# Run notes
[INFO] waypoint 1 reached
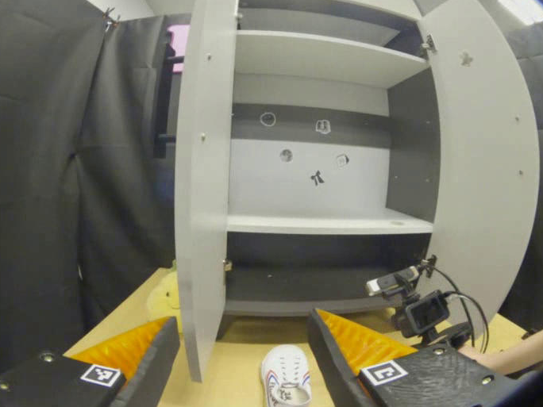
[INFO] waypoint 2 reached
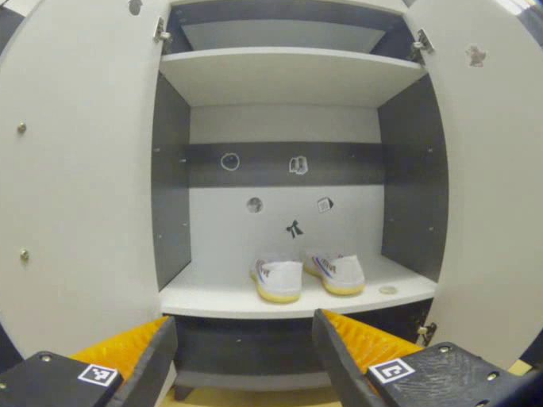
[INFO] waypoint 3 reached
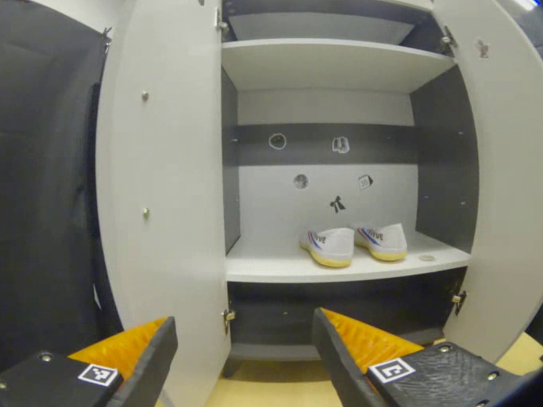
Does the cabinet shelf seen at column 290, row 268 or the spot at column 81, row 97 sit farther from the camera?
The spot at column 81, row 97
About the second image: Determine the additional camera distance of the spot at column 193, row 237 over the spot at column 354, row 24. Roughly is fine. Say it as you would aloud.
Twenty-two centimetres
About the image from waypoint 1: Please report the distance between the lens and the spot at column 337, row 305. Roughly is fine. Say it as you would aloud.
Fifty centimetres
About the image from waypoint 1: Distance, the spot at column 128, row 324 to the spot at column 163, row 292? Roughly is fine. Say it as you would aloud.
Fourteen centimetres
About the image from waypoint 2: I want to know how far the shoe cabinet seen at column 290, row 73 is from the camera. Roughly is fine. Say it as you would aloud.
Forty-four centimetres
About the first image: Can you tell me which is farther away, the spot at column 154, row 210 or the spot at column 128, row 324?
The spot at column 154, row 210
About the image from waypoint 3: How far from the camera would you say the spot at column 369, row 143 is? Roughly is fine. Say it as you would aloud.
Sixty-five centimetres
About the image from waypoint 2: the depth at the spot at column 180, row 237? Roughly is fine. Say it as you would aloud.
Fifty-six centimetres
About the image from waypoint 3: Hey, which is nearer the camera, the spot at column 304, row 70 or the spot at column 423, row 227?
The spot at column 304, row 70
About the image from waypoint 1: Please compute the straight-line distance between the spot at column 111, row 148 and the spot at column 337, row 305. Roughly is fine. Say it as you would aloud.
Ninety centimetres
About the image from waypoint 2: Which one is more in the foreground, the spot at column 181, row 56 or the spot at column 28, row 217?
The spot at column 28, row 217
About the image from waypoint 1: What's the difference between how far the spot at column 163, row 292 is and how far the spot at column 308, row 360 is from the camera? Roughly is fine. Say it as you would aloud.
Seven centimetres
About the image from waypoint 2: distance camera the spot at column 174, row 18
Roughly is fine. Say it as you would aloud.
Thirty-six centimetres
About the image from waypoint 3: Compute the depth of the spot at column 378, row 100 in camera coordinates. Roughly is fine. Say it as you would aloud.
Sixty-three centimetres
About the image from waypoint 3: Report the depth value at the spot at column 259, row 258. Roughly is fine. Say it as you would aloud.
Fifty-three centimetres
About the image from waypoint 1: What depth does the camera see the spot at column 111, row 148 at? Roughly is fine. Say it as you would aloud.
Seventy-six centimetres
